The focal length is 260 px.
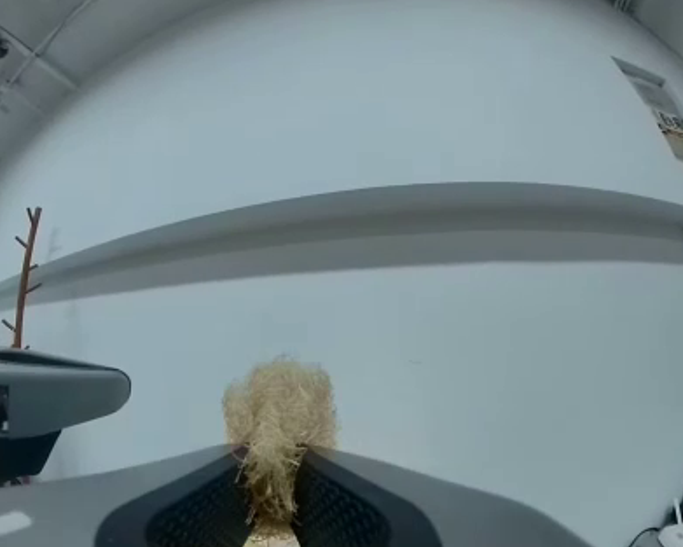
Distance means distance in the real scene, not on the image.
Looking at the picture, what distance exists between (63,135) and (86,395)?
6.637 feet

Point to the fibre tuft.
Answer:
(278, 415)

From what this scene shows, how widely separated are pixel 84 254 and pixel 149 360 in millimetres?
536

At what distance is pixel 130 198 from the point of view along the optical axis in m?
0.746

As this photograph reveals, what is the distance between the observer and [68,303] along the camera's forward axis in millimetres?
843

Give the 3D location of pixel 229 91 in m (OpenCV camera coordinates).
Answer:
(-0.365, -0.679, 0.828)

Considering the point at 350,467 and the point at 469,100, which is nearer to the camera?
the point at 350,467

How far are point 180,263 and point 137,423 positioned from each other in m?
0.639

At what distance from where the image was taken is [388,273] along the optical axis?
0.754 meters

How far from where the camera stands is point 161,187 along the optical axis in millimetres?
738

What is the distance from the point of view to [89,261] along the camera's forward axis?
821 mm

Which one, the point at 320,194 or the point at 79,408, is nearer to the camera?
the point at 79,408

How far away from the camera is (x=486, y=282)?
0.725 meters

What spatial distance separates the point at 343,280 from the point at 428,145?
424mm

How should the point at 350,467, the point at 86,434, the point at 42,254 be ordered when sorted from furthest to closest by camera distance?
the point at 42,254
the point at 86,434
the point at 350,467

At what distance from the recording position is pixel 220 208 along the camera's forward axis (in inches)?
26.92

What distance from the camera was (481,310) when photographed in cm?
70.7

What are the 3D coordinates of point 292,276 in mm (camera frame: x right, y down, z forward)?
(-143, 9, 773)
